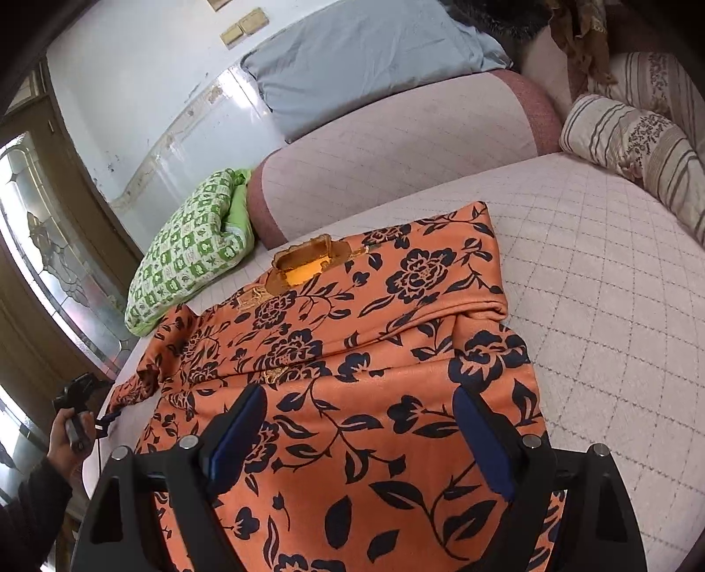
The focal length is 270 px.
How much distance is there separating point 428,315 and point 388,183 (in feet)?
1.33

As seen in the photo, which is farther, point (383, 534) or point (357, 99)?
point (357, 99)

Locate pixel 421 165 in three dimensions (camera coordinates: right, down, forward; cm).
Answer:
(12.7, -28.2, 49.1)

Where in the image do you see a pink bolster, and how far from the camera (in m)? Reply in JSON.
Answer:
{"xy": [396, 145], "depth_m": 0.486}

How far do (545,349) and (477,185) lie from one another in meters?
0.33

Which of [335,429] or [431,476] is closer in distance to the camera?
[431,476]

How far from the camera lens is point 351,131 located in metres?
0.50

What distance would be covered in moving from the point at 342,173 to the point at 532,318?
0.49 meters

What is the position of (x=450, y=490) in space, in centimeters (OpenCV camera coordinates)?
(5.2, 10.5, 12.1)

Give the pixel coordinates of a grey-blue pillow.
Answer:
[365, 57]

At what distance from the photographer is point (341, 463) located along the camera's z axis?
16.0 cm

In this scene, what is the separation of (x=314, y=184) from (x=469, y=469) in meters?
0.59

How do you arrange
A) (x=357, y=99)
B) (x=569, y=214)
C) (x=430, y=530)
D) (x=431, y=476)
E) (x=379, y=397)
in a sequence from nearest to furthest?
(x=430, y=530), (x=431, y=476), (x=379, y=397), (x=569, y=214), (x=357, y=99)

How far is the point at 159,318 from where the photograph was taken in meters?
0.62

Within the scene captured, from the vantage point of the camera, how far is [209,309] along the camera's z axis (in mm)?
465

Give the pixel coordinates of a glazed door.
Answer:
[44, 246]

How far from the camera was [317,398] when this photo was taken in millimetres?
190

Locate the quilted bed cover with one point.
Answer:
(594, 273)

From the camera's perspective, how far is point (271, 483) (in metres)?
0.16

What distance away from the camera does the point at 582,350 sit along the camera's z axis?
14.7 cm

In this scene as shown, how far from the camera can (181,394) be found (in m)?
0.28
